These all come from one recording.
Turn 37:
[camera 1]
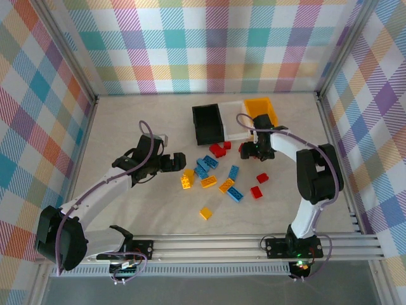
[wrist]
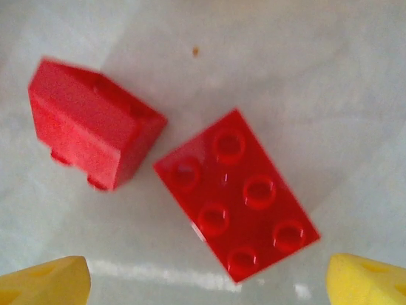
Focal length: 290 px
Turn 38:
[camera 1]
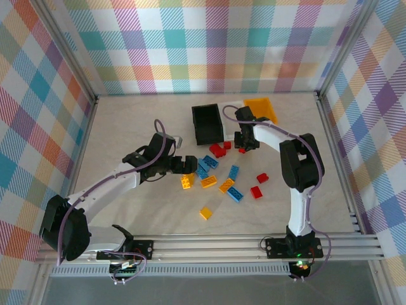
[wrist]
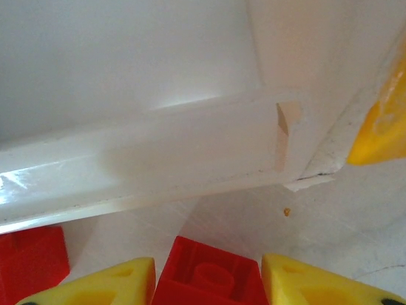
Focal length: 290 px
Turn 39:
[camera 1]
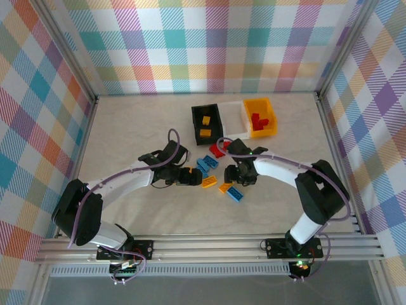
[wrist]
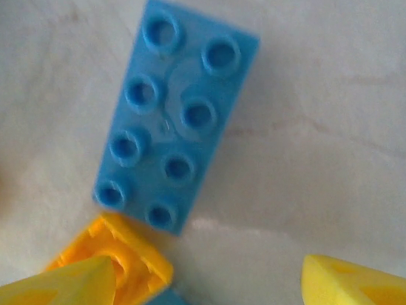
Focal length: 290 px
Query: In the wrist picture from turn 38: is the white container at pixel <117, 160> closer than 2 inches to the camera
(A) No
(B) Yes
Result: A
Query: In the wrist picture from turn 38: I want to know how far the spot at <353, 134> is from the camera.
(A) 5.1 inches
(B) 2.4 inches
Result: B
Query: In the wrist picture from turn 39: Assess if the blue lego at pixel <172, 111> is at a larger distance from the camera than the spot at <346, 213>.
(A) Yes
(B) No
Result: B
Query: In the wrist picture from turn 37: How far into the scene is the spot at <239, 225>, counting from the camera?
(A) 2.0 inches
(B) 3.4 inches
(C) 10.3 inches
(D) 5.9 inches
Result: B
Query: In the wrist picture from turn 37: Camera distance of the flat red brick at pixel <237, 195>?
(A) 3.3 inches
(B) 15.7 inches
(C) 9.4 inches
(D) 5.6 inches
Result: A
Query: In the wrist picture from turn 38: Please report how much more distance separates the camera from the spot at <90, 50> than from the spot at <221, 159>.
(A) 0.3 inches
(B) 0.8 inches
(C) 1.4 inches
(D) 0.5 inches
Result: C
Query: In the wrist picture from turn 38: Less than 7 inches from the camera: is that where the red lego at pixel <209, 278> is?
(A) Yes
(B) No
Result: A
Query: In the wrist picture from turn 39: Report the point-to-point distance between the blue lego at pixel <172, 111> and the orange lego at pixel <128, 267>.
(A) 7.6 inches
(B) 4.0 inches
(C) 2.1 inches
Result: C
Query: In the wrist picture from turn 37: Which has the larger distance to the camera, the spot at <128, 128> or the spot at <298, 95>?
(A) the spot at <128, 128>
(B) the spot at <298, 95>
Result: B
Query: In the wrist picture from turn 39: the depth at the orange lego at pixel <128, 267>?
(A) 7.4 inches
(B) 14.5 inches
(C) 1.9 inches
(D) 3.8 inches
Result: D
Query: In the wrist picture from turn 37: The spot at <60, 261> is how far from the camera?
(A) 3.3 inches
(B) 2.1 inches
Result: A
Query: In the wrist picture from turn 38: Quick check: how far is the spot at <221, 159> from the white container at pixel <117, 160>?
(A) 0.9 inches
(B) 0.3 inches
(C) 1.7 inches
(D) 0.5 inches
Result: A
